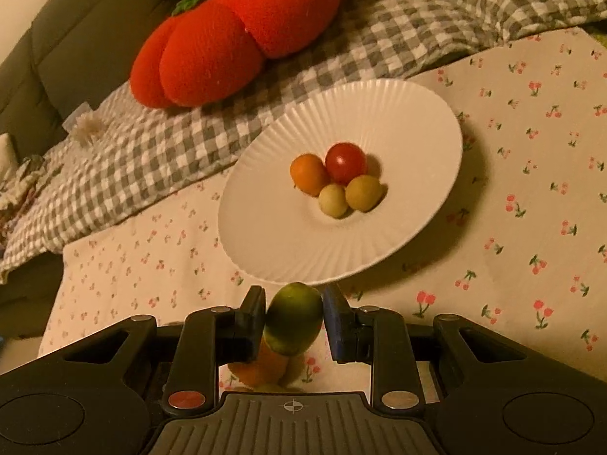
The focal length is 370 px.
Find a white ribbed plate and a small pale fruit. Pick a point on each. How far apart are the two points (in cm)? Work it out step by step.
White ribbed plate: pixel (276, 235), depth ≈ 29.8 cm
Small pale fruit: pixel (333, 204), depth ≈ 28.5 cm
Offset across the image ≈ 5.2 cm
Depth offset = 29.8 - 28.5 = 1.3 cm
Distance = √(offset across the image² + depth offset²) = √(5.2² + 1.3²) = 5.4 cm
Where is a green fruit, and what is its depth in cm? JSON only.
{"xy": [295, 312], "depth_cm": 12.4}
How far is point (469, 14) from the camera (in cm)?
35.5
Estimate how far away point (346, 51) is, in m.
0.378
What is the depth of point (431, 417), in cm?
5.2
